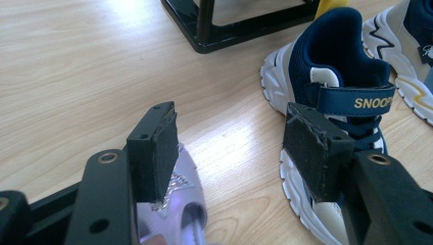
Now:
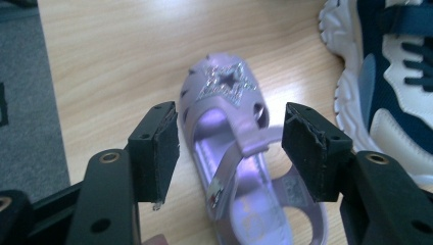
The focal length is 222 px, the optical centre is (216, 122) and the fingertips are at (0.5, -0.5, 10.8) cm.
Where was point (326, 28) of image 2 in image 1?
[267, 86]
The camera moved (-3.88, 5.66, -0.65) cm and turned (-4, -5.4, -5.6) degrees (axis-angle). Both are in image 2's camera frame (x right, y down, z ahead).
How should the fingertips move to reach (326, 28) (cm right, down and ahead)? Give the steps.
Match in image 1: (267, 86)
Lens distortion: small
Without the rotation = (267, 86) rotated by (4, 5.4, 5.6) degrees = (295, 75)
Disparity in y = 75 - 28 = 47 px
Pixels from centre = 75 - 122 = -47 px
Depth = (focal length * move down - pixels from centre * move ahead) / disparity = (222 * 5.66 - (-47) * (-0.65)) / 47 = (1256.52 - 30.55) / 47 = 1225.97 / 47 = 26.1 cm
Right of the camera ~ 13.1 cm
Down from the camera ~ -11.3 cm
From the fingertips = (right, down, depth) - fingertips = (13.1, -11.3, 26.1) - (0.5, -0.5, 10.8) = (12.6, -10.8, 15.3) cm
Between the fingers? no
